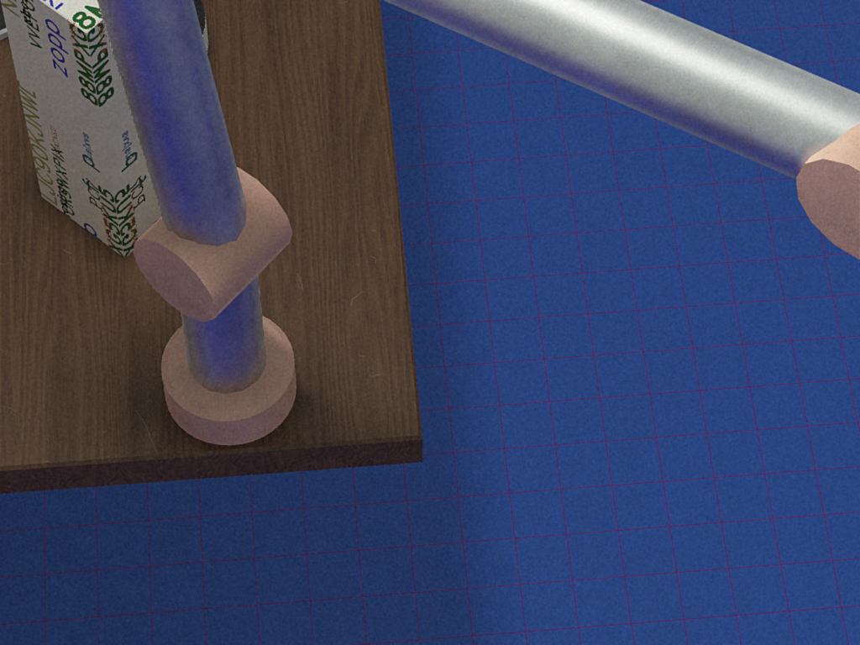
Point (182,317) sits 1.5 m from the camera.
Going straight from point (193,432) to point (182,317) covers 0.1 m.
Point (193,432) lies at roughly 1.6 m from the camera.
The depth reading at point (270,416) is 1.6 m.
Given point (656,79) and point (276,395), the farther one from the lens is point (276,395).
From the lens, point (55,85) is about 1.5 m away.
